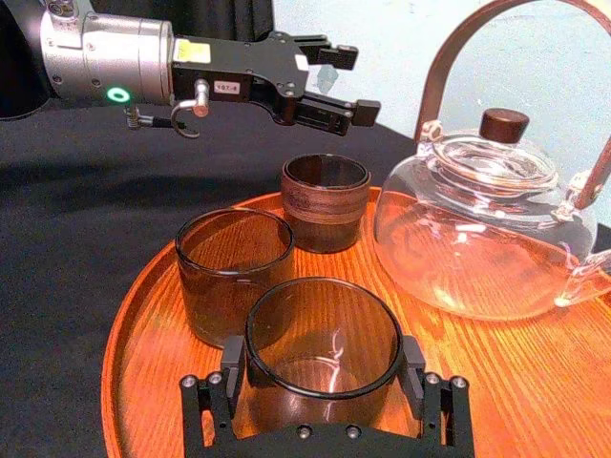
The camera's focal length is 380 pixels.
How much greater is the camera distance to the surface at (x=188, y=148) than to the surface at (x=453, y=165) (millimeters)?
I'd say 264 mm.
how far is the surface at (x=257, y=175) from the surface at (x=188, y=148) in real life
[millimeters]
It comes to 127 mm.
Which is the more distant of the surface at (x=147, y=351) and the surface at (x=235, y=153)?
Farther: the surface at (x=235, y=153)
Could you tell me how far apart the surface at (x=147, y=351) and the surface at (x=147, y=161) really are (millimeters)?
About 311 mm.
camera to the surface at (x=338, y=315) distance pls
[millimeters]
Depth: 191 mm.
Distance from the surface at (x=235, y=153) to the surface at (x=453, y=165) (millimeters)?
They're about 325 mm apart.
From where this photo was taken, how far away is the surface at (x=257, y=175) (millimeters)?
Depth: 439 mm.
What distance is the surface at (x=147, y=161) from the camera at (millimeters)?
Depth: 462 mm.
